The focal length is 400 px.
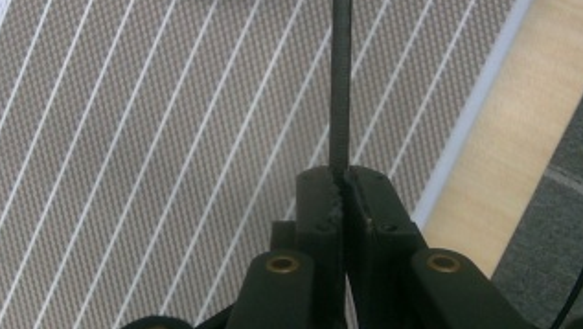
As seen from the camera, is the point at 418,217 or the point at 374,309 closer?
the point at 374,309

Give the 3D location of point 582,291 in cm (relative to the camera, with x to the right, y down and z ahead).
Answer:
(61.5, 26.9, 82.0)

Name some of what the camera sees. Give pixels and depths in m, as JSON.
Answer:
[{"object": "thin black chopstick", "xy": [339, 61], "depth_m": 0.092}]

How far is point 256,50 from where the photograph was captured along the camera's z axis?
135 millimetres

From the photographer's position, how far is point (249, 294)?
61 mm

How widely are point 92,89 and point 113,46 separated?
0.016m

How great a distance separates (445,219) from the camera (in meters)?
0.153

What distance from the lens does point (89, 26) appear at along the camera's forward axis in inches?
5.38

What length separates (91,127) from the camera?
0.454 feet

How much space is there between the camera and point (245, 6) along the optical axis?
0.442 feet

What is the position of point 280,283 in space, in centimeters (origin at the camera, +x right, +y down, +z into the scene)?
(-0.2, 1.9, 6.4)

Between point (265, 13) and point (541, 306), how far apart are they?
94.4 cm

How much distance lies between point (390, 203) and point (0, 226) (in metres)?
0.136

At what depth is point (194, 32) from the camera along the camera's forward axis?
136mm

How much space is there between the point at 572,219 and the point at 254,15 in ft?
3.003

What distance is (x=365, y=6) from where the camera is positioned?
13.4 centimetres

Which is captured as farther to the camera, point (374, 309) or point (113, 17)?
point (113, 17)
